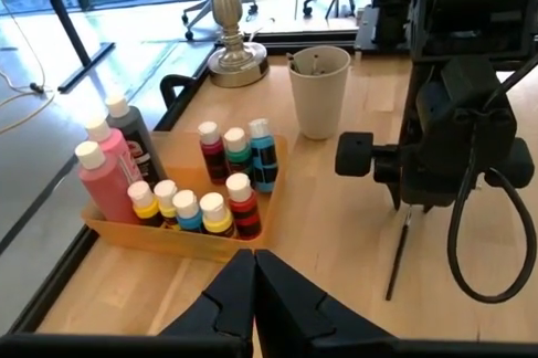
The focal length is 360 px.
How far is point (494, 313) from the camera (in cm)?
35.6
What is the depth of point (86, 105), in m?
2.539
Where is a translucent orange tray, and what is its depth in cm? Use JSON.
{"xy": [164, 241], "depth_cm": 45.3}
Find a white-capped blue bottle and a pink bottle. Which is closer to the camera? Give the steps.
White-capped blue bottle: at (262, 138), depth ≈ 48.3 cm
Pink bottle: at (102, 177), depth ≈ 41.5 cm
Comparison: 41.5 < 48.3
Closer to the camera: pink bottle
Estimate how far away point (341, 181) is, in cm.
51.3
